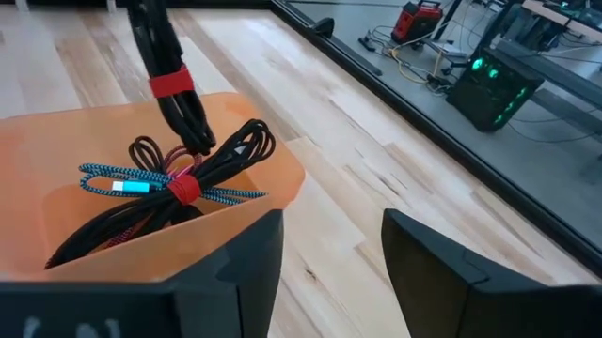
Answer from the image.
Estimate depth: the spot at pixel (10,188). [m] Somewhere near 0.195 m.
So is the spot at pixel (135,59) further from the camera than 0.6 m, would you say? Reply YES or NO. NO
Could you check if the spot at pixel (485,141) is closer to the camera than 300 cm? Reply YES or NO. YES
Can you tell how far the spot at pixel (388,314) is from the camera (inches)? That's 10.0 in.
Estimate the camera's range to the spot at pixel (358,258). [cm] About 28.5 cm.
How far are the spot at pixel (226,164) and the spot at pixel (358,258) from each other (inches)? About 5.8 in.
